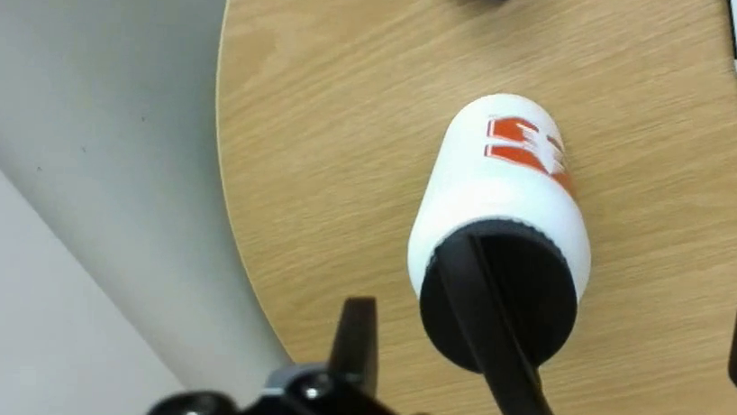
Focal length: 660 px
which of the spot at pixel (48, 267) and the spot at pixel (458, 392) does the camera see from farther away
spot at pixel (458, 392)
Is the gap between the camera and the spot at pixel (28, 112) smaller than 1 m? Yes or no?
yes
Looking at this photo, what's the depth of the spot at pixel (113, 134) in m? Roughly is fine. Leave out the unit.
0.58
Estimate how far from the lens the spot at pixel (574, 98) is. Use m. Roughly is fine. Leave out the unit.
0.47
